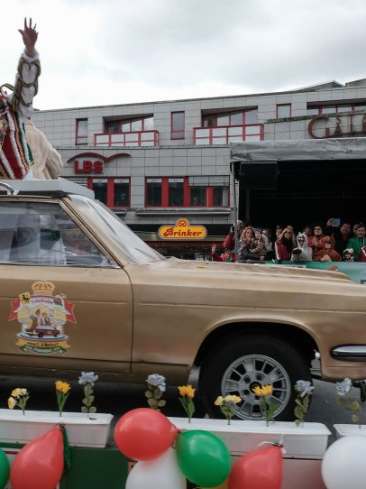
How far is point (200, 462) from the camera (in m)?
2.383
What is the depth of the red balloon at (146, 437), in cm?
242.0
